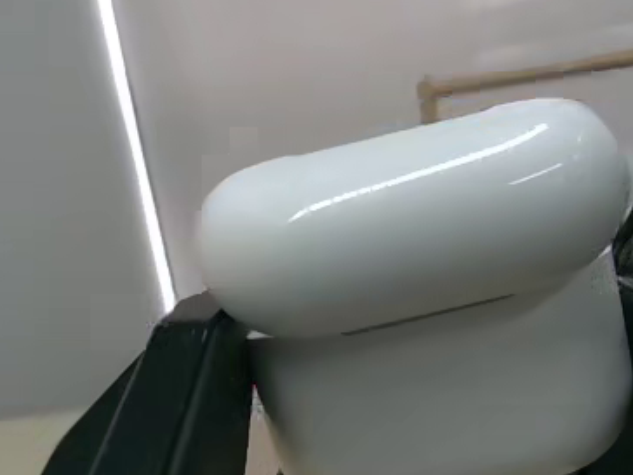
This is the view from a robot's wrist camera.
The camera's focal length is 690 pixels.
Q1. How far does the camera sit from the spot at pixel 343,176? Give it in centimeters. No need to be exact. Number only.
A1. 8

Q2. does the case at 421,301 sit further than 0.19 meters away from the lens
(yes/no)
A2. no

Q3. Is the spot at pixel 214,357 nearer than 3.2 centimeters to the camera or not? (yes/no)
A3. no

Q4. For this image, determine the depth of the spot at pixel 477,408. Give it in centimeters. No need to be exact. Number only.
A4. 8

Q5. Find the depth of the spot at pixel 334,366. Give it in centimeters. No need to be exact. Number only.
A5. 9

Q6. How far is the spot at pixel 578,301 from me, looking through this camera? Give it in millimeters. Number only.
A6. 82

